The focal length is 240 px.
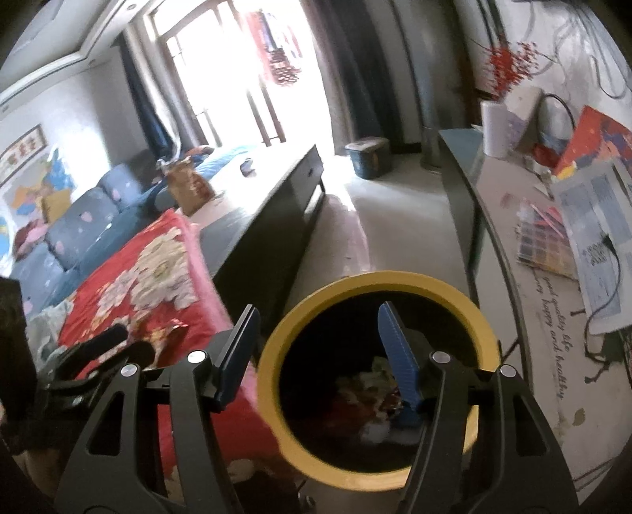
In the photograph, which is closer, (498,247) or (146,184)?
(498,247)

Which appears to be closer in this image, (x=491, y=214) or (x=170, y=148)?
(x=491, y=214)

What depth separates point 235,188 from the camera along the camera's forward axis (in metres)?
1.126

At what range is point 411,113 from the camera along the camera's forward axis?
5.213ft

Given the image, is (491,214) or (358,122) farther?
(358,122)

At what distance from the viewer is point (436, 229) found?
3.609ft

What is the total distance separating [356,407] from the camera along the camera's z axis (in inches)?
13.99

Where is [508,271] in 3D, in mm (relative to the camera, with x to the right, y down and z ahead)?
(341, 35, 330)

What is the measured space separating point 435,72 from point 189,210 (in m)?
1.639

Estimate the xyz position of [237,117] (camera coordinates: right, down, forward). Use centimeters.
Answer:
(-85.6, -147.1, 229.2)

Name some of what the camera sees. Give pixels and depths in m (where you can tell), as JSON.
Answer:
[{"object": "blue sofa", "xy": [79, 225]}, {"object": "yellow bin", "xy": [277, 348], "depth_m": 0.282}, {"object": "small shiny scrap", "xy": [176, 326], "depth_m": 0.260}]

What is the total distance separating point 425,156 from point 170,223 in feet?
5.459

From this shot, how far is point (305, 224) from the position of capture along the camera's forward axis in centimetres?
128.0

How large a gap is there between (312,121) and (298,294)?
7.059ft

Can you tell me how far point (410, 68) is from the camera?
3.890 feet

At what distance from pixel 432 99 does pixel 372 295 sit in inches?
59.91

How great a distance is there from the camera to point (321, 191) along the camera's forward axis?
1609mm

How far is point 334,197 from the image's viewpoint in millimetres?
1648
